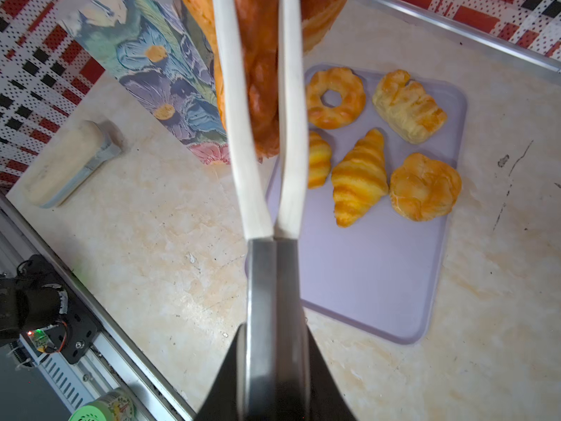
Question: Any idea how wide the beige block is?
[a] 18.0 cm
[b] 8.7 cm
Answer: [b] 8.7 cm

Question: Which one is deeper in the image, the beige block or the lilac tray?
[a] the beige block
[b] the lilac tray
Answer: [a] the beige block

